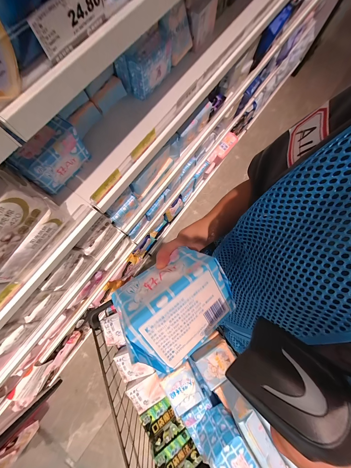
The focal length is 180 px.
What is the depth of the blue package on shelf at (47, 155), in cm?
38.7
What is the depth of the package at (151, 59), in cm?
45.6
